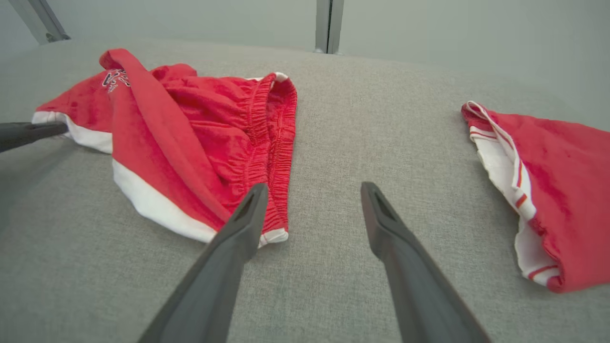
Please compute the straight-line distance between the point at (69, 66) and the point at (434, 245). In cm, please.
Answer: 55.8 cm.
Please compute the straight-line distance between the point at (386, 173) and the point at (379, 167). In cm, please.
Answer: 0.9 cm.
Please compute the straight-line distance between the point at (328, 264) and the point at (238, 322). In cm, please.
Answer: 7.2 cm.
